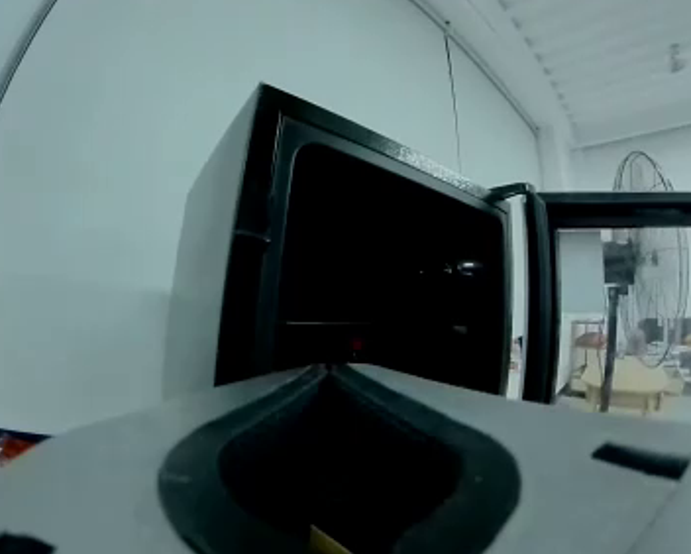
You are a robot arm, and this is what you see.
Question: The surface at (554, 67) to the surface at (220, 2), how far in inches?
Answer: 119.6

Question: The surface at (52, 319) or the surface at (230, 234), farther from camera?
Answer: surface at (52, 319)

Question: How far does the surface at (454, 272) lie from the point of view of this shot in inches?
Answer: 16.3

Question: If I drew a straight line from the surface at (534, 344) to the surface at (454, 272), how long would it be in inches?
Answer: 5.6

